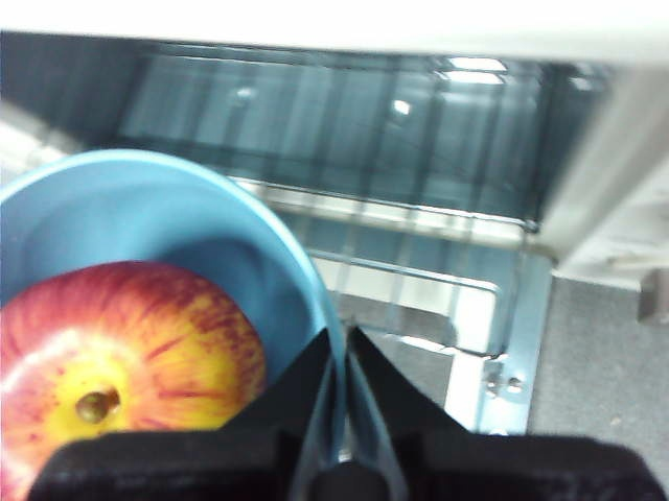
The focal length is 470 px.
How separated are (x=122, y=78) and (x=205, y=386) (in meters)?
0.263

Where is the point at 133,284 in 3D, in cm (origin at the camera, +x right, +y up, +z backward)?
(-5.5, -0.9, -12.4)

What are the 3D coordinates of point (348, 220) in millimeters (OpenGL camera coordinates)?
(3, 16, -258)

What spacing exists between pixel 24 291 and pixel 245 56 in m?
0.217

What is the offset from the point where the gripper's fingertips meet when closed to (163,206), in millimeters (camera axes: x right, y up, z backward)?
(-53, 39, -8)

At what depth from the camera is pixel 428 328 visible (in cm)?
25.7

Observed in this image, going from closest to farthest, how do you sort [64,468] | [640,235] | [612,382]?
1. [64,468]
2. [640,235]
3. [612,382]

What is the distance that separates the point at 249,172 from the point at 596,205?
0.667 feet

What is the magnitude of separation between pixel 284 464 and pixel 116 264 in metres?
0.093

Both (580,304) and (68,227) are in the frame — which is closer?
(68,227)

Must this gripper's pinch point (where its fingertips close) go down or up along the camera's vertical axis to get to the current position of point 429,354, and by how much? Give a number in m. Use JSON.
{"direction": "down", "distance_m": 0.031}

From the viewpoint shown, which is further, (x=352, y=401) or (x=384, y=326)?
(x=384, y=326)

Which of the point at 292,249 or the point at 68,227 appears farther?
the point at 68,227

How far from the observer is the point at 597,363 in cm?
23.2

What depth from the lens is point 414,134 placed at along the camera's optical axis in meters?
0.251

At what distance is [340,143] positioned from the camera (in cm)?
26.3

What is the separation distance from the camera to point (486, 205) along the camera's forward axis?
0.761 ft

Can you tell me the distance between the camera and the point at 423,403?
90 millimetres

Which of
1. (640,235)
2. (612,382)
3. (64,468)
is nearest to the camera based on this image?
(64,468)

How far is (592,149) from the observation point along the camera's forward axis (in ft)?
0.308

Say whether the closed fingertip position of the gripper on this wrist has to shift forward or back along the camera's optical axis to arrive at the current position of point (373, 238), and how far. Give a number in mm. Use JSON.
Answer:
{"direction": "forward", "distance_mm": 121}

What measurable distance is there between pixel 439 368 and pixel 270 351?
0.128 metres

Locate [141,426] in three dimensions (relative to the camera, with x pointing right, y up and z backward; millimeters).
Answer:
(-49, -43, -114)

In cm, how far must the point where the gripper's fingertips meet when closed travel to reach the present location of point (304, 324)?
1.4

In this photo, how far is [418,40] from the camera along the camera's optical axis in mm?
71

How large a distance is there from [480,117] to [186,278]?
176 mm

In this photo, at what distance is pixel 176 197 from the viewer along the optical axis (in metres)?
0.139
